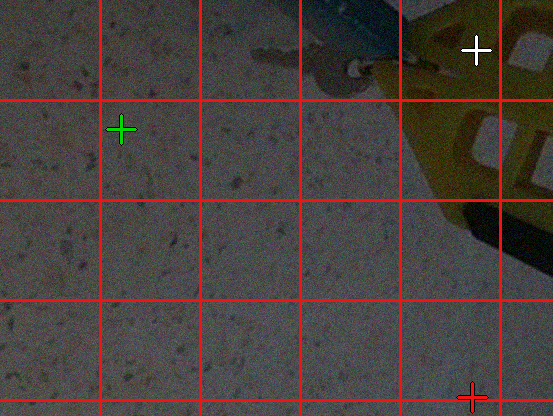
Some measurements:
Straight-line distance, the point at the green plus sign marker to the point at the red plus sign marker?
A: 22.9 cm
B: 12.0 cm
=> A
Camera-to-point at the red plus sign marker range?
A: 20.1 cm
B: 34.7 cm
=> B
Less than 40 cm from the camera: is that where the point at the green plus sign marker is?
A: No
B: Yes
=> B
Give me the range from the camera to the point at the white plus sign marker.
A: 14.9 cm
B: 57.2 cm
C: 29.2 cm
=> A
